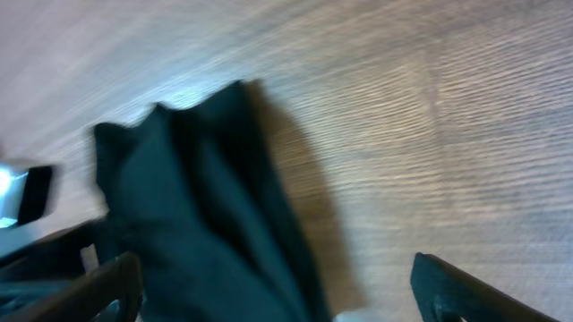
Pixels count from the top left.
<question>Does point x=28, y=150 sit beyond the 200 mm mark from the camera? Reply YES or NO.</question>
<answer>YES</answer>
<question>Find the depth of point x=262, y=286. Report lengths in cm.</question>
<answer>That's 21.2 cm.</answer>
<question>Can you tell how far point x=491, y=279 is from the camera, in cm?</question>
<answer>Approximately 16.6 cm.</answer>
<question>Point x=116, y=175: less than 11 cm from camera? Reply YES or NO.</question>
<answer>NO</answer>
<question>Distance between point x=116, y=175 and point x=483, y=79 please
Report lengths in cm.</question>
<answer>Looks like 28.1 cm.</answer>
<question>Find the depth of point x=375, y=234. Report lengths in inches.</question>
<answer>It's about 7.5 in away.</answer>
